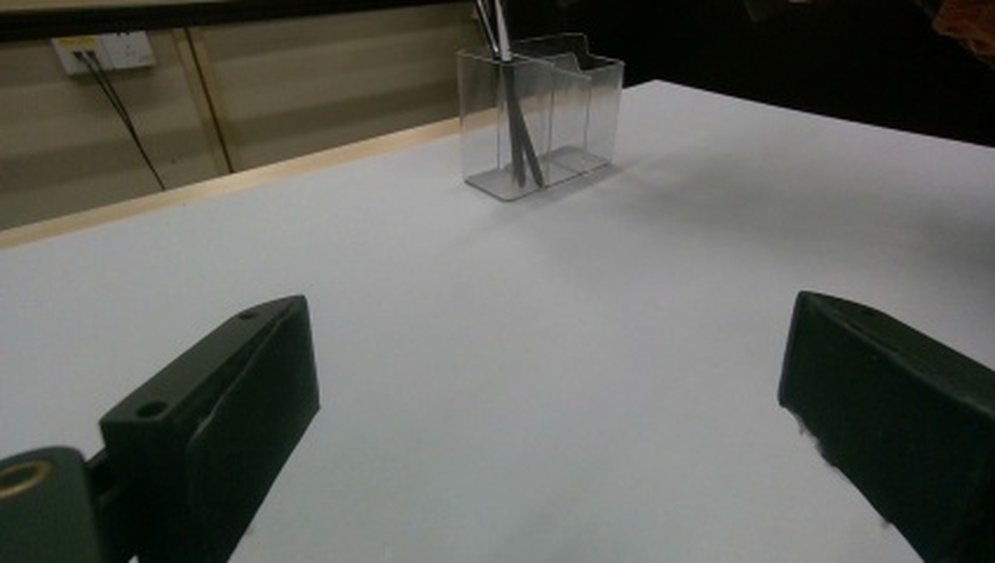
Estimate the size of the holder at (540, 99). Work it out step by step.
Actual size ≈ 12.0 cm
Edge pixels: (537, 39), (548, 186)
Apparent size = √((548 - 537)² + (186 - 39)²) = 147 px
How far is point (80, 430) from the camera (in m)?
0.212
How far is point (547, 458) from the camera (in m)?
0.200
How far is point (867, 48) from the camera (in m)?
0.864
